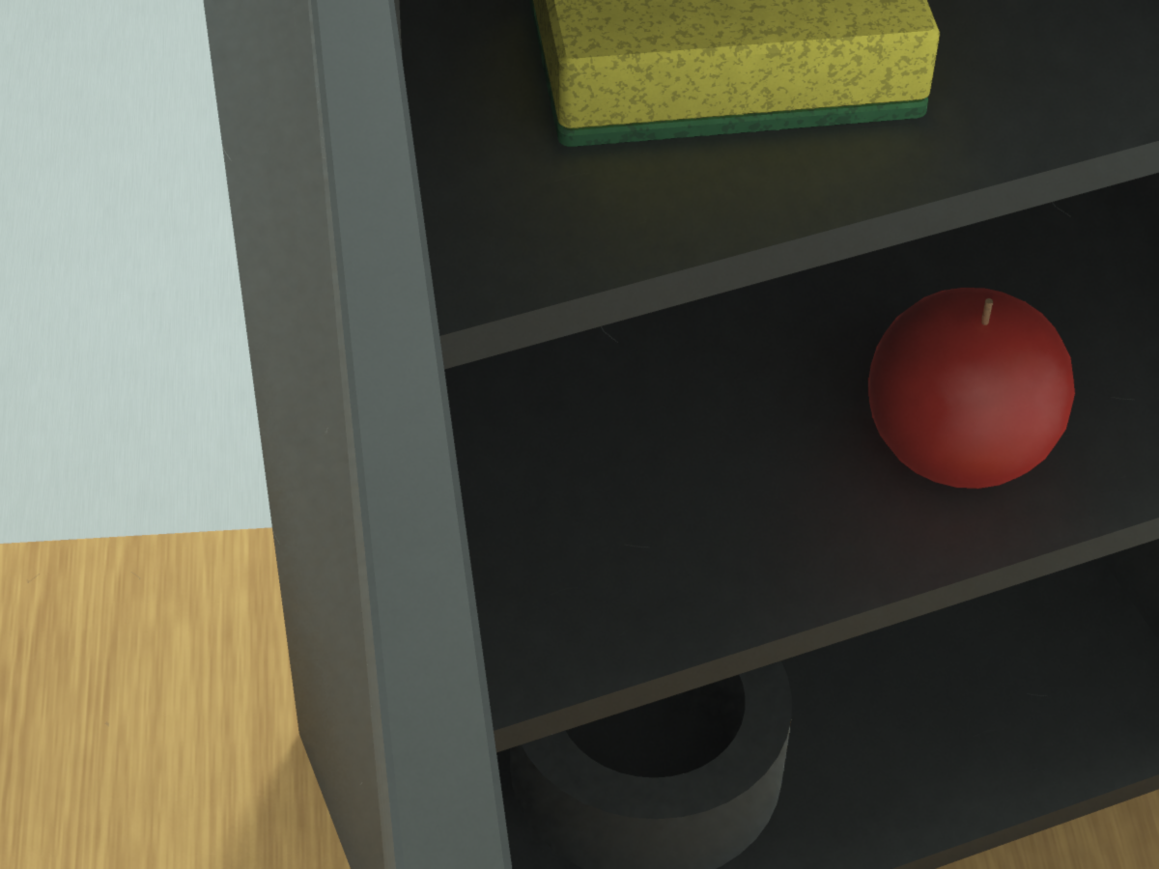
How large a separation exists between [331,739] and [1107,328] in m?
0.333

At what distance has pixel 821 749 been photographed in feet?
3.171

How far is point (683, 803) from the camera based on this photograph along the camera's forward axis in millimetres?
892

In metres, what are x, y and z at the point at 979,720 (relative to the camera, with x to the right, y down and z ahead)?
(0.170, 0.122, 0.978)

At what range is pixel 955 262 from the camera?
891mm

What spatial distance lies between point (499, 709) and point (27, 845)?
0.290 m

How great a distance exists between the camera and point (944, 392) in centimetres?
77.2

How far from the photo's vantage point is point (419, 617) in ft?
0.997

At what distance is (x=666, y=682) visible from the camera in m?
0.763

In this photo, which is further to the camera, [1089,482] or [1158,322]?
[1158,322]

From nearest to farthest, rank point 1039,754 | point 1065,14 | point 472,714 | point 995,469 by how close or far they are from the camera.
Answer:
1. point 472,714
2. point 1065,14
3. point 995,469
4. point 1039,754

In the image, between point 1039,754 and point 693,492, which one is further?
point 1039,754

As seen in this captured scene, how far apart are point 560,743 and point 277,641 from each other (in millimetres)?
167

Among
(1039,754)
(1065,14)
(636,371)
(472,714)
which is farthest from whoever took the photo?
(1039,754)

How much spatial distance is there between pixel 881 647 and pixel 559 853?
17.5 centimetres

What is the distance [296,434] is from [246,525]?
4.202 feet

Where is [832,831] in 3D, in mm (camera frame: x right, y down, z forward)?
(103, 162, 940)

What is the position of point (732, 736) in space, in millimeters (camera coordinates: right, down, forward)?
(64, 126, 964)

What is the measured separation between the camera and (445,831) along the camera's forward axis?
0.926ft

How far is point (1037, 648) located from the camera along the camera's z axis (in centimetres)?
100.3

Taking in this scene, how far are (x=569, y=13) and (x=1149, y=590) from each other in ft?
1.570

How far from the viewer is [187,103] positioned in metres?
2.386
